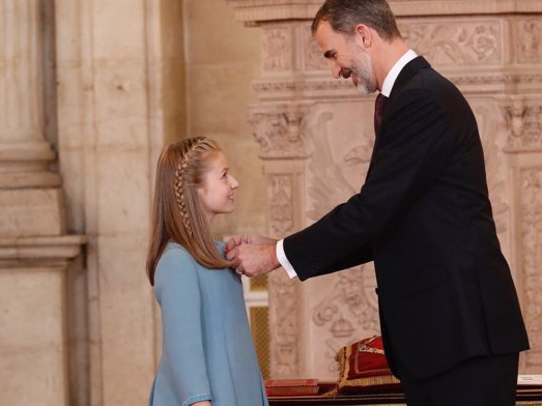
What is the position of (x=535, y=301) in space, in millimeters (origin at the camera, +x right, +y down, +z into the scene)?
(1238, 464, 8332)

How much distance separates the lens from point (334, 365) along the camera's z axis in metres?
8.26

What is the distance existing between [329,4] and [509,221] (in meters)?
3.32

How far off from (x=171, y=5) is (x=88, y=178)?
1252 mm

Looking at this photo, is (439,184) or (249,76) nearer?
(439,184)

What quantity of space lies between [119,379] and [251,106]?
2250 mm

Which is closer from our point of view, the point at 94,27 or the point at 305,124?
the point at 305,124

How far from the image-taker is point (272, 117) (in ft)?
27.1

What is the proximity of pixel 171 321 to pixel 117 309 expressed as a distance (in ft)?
17.1

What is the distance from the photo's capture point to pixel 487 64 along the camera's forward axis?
827cm

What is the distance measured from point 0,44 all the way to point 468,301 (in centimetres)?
561

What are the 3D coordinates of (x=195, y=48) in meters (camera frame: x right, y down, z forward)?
(-0.48, -0.98, 11.31)

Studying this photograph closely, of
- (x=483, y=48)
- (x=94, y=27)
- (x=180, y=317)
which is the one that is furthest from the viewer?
(x=94, y=27)

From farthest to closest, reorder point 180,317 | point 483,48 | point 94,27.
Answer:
1. point 94,27
2. point 483,48
3. point 180,317

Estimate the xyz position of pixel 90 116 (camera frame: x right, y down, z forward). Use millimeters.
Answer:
(-1005, -482, 9948)

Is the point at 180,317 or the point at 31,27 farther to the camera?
the point at 31,27

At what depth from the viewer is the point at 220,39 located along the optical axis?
11.3 meters

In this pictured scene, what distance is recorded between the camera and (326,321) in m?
8.32

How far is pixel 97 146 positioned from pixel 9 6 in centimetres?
92

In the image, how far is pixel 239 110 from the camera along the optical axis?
11.3 metres

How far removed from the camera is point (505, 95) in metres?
8.26

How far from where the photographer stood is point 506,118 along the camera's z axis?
8312mm

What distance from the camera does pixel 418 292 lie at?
4.86m
